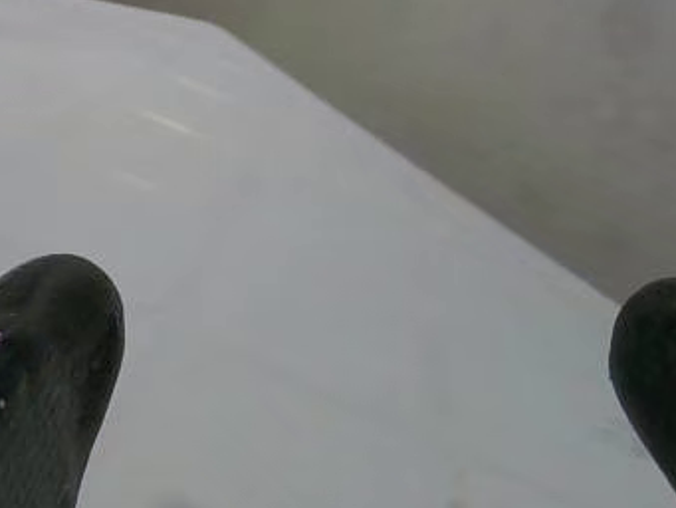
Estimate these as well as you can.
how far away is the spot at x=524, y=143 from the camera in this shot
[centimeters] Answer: 78.5 cm
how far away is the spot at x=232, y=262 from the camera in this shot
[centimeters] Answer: 38.0 cm
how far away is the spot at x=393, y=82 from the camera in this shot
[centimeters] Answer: 83.8 cm
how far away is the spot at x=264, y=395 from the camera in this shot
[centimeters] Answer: 29.4 cm
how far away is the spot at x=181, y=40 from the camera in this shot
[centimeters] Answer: 77.0 cm
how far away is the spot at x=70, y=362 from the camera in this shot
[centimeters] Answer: 8.3 cm
